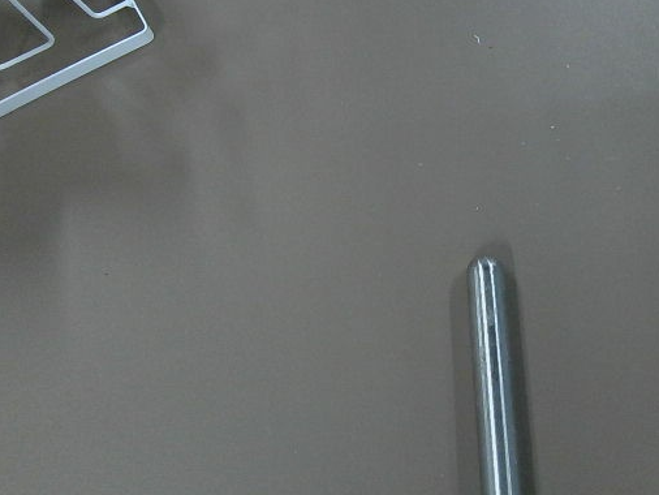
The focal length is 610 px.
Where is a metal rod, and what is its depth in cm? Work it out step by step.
Pixel: (487, 296)
Endpoints: (475, 378), (510, 375)
Size in pixels = √((510 − 475)² + (378 − 375)²) = 35 px
Real size ≈ 2.1 cm
Depth = focal length × real size ÷ size in pixels = 610 × 2.1 ÷ 35 = 36.6 cm
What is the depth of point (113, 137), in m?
0.399
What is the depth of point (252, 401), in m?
0.367
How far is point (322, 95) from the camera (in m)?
0.419
